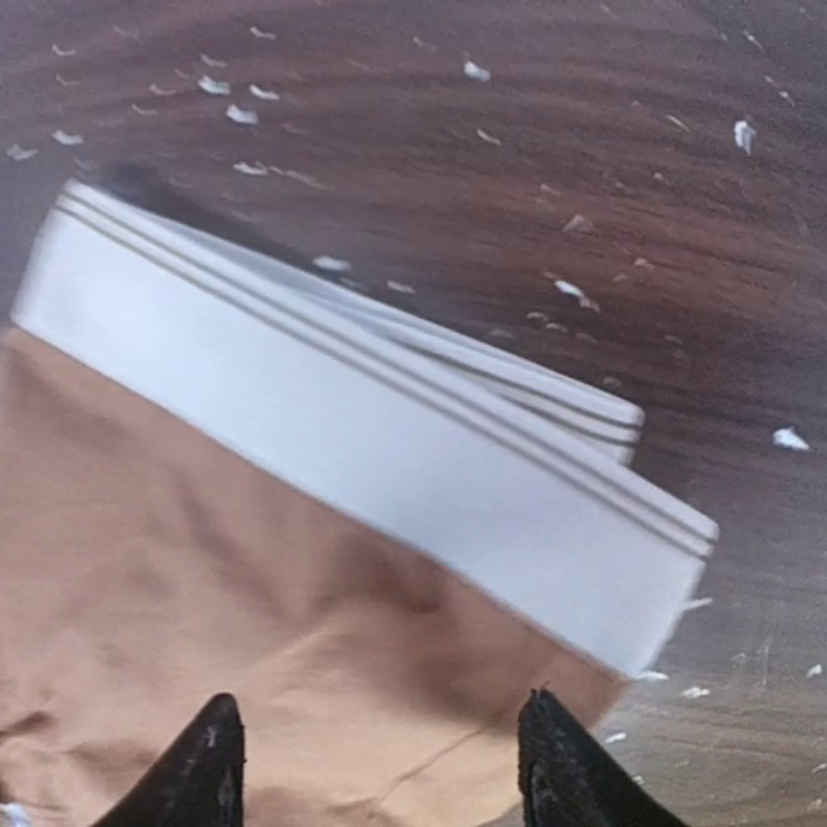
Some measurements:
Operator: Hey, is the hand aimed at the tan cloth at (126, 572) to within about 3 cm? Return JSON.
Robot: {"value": false}
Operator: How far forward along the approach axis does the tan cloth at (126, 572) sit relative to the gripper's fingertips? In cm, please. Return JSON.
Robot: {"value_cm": 3.9}
